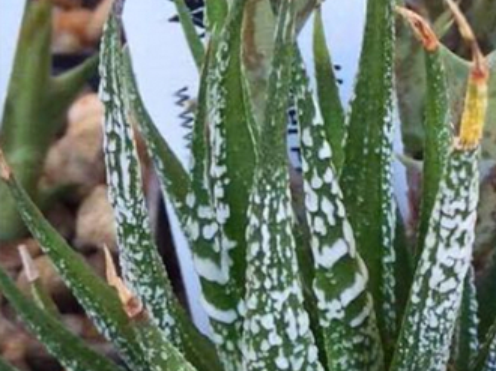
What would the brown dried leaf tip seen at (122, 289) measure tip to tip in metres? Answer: 0.010 meters
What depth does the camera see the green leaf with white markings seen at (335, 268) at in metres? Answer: 0.307 meters
